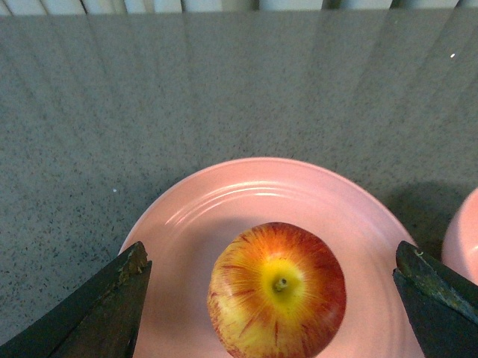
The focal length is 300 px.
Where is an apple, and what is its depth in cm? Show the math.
Pixel: (278, 296)
Endpoints: (208, 290), (345, 290)
Size in the image = 345 − 208 = 137 px
Real size ≈ 6.4 cm
Depth = focal length × real size / size in the image = 300 × 6.4 / 137 = 14.0 cm
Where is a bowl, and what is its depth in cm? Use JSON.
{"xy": [460, 242], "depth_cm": 16.4}
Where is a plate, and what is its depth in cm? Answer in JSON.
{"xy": [188, 227], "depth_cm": 21.3}
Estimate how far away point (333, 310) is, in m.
0.131
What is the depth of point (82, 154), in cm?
27.3
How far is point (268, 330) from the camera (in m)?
0.124
